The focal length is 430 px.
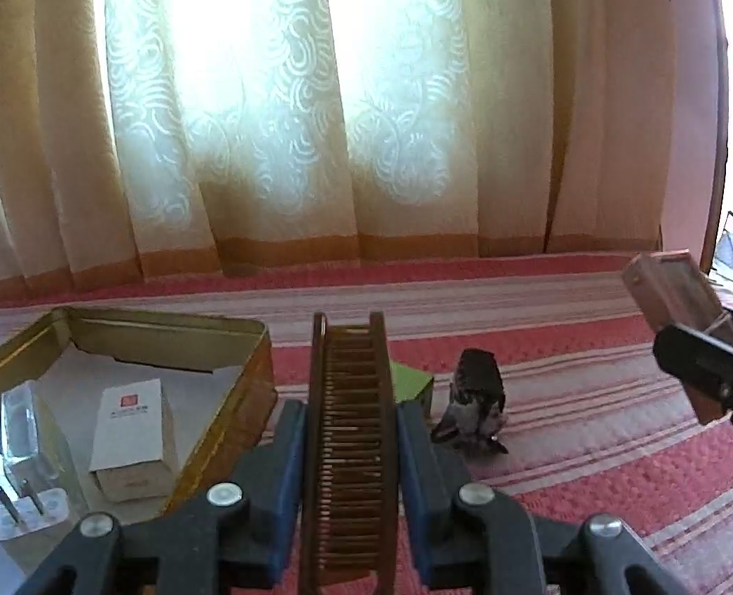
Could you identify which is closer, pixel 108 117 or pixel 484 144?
pixel 108 117

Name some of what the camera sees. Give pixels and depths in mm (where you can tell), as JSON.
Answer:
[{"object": "small white carton", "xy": [130, 439], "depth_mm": 186}, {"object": "brown wooden comb", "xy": [350, 477], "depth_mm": 100}, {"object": "gold tin tray", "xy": [181, 325], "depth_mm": 275}, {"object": "dark mottled stone", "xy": [476, 397], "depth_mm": 210}, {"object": "clear case", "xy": [22, 477]}]

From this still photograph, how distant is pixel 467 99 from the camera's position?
43.1 cm

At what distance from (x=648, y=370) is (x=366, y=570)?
31.5cm

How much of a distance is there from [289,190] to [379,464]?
0.383 metres

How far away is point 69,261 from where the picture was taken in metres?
0.410

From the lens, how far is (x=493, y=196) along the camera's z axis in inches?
20.09

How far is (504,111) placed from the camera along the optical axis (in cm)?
46.4

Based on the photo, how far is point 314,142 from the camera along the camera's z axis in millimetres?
418

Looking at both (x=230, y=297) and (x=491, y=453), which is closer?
(x=491, y=453)

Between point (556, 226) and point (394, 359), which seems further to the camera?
point (556, 226)

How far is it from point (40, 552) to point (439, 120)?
48.7 cm

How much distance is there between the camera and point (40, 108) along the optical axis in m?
0.322

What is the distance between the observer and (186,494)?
143 mm

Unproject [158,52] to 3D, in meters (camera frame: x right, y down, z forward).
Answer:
(-0.203, -0.244, 0.335)

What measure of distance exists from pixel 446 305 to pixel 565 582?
348 millimetres

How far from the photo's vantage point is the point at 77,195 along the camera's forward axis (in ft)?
1.246

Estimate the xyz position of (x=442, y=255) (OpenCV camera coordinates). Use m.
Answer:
(0.094, -0.052, 0.520)
